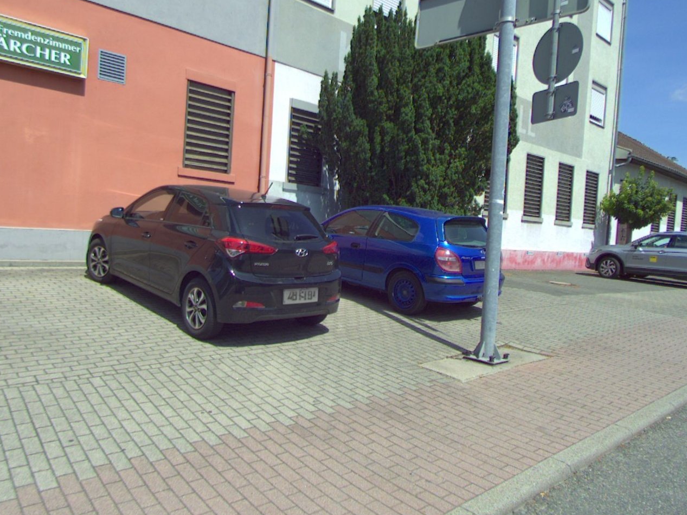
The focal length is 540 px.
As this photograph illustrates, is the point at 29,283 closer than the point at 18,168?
Yes

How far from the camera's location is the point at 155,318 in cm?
578

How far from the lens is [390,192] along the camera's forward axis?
10188mm

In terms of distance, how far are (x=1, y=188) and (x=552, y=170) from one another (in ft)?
56.7

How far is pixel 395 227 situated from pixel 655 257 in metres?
12.7

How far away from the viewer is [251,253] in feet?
16.9

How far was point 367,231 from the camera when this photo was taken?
326 inches

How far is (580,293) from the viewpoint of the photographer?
37.7 ft

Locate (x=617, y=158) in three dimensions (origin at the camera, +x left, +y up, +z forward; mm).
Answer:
(-11162, 3928, 23158)

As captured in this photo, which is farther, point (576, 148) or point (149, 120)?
point (576, 148)

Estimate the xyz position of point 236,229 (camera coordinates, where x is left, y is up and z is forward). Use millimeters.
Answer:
(1064, 272, 5255)

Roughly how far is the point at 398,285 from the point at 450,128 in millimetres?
3724

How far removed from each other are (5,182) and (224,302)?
15.2ft

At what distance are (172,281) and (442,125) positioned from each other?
666cm

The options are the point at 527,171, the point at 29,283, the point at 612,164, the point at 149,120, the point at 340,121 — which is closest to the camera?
the point at 29,283

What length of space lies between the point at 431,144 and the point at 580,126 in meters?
13.5

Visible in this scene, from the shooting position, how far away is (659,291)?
560 inches

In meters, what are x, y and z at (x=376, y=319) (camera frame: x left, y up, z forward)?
(-0.41, -0.76, 7.09)

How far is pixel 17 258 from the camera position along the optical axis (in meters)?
7.44

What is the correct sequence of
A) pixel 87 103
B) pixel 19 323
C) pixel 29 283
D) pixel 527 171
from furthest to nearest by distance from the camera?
pixel 527 171
pixel 87 103
pixel 29 283
pixel 19 323

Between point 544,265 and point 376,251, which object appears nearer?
point 376,251

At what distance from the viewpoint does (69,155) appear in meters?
7.90

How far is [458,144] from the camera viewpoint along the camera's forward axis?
10.4 meters
